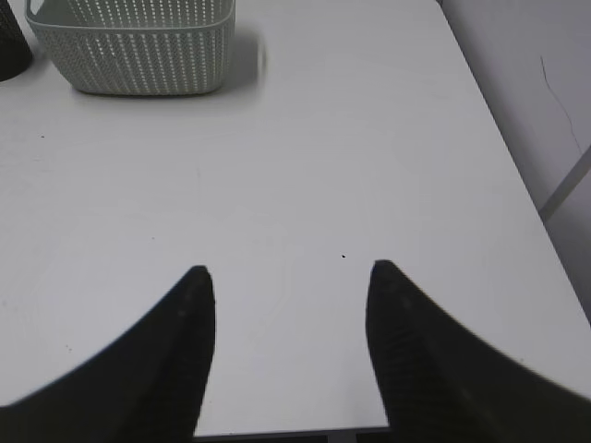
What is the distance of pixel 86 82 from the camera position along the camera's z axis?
0.483 m

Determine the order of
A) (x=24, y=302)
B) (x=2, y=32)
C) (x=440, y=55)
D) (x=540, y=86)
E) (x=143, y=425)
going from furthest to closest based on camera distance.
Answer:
1. (x=440, y=55)
2. (x=2, y=32)
3. (x=540, y=86)
4. (x=24, y=302)
5. (x=143, y=425)

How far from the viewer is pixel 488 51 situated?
0.536 m

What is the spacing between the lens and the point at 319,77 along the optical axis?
52.9cm

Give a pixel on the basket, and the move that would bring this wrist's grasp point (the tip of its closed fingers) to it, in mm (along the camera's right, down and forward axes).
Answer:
(139, 47), offset (-151, -177, 319)

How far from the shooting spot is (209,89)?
1.639 ft

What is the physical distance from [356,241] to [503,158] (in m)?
0.186

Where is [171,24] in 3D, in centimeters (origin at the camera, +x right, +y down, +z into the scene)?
(-15.9, -22.8, 57.6)

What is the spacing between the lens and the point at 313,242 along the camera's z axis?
390 millimetres

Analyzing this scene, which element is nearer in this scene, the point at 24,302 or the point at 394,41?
the point at 24,302

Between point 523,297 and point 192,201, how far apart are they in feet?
0.953

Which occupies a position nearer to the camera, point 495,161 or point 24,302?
point 24,302

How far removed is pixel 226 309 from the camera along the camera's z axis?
351 millimetres

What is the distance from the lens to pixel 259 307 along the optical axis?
0.352 m

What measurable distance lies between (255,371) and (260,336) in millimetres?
26

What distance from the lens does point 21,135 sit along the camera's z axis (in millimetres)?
461

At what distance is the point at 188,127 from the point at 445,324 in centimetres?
42.3

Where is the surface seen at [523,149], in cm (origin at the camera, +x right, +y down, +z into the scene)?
(23.2, -5.7, 46.9)
